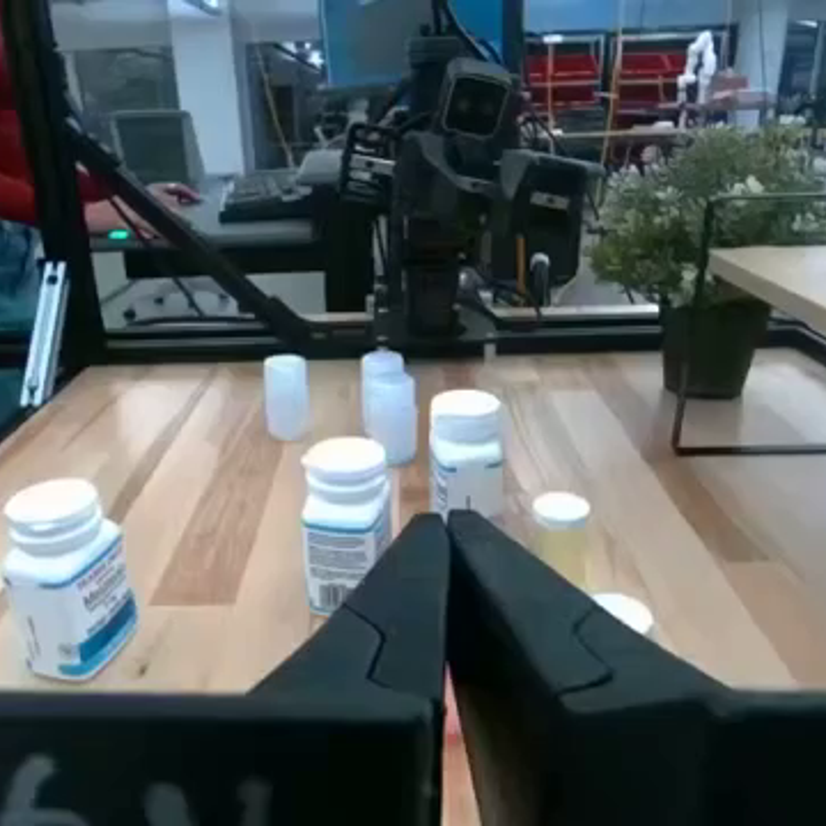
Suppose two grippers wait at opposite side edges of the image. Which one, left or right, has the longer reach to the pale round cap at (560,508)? left
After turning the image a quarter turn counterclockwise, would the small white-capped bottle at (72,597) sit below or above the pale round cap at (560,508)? below
